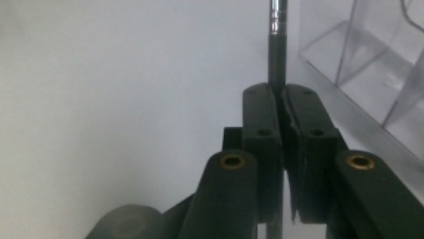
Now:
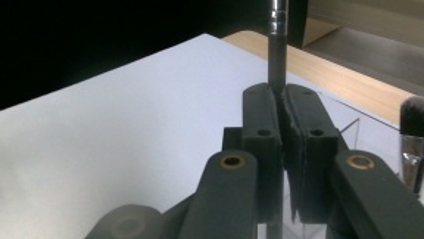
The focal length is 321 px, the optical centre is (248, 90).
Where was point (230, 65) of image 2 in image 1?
out of view
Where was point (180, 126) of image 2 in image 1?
out of view
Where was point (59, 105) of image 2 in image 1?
out of view
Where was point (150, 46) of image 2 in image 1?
out of view
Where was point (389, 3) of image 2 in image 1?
out of view
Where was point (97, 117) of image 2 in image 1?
out of view
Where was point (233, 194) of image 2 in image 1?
on the gripper
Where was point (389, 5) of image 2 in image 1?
out of view
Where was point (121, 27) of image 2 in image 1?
out of view
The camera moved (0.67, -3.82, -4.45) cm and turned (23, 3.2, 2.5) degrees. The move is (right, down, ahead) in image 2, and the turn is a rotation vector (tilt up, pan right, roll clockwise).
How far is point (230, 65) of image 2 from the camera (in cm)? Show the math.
Match in image 1: out of view, so can't triangulate
Depth by eye ≈ 51.2 cm
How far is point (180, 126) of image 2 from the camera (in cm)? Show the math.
Match in image 1: out of view, so can't triangulate
Depth by eye ≈ 39.4 cm
